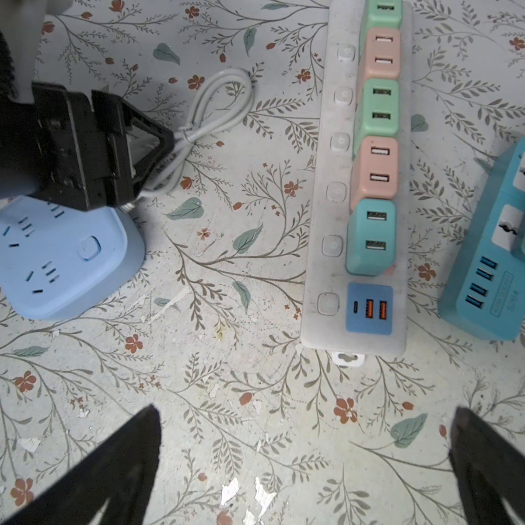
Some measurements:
**Question:** Suppose the light blue socket cube seen at (x=61, y=259) is pushed on its right side, camera view. Does it slide toward the turquoise strip seen at (x=488, y=272)?
**Answer:** no

**Question:** To slide the turquoise strip seen at (x=488, y=272) away from the centre of the photo, which side of it should you push on, right or left?
**Answer:** left

**Question:** For an observer opposite the camera and looking at it, does the light blue socket cube seen at (x=61, y=259) appear to the left of the white power strip seen at (x=324, y=204)?
**Answer:** no

